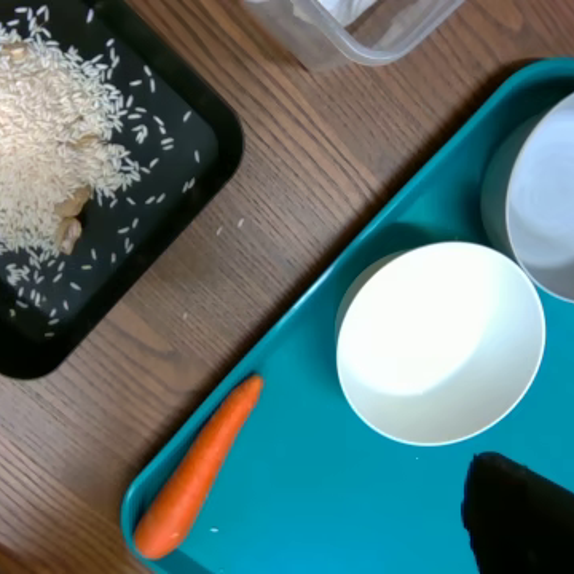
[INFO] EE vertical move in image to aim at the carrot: down
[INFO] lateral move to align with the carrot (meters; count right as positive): -0.033
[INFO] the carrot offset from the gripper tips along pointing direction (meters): 0.152
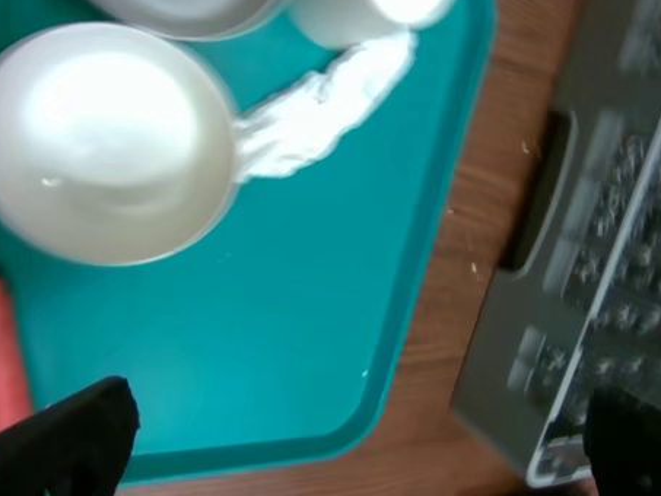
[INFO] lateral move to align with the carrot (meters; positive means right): -0.203
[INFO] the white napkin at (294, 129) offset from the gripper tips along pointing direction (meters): 0.231
